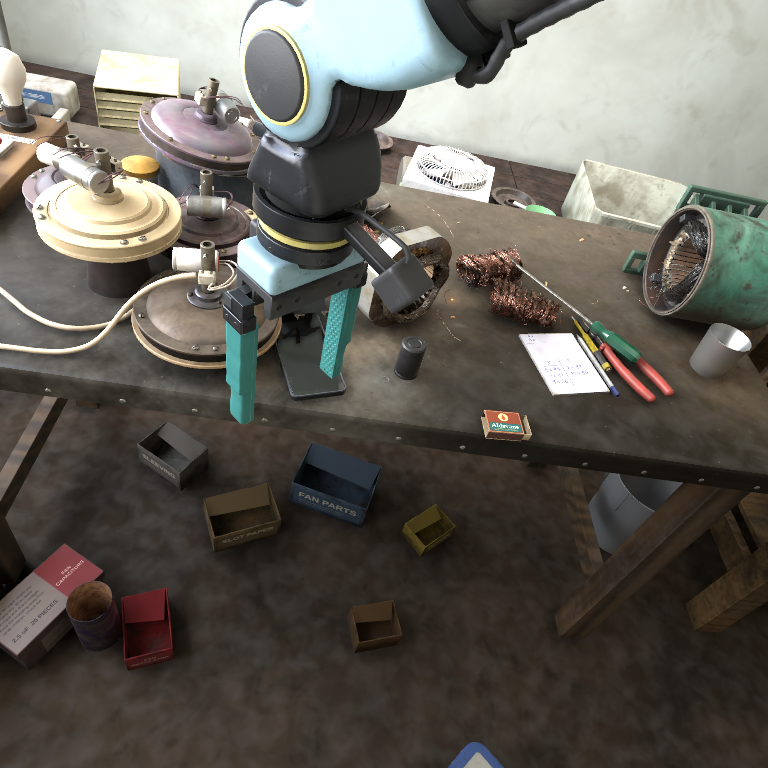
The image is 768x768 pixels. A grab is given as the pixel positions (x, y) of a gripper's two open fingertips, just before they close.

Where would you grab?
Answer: [[390, 354], [428, 366]]

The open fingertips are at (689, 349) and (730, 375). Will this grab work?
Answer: No

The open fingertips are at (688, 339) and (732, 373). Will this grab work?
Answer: Yes

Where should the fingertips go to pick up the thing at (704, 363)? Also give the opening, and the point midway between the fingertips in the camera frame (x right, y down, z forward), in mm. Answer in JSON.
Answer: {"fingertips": [[693, 345], [734, 370]], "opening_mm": 72, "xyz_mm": [534, -42, 948]}

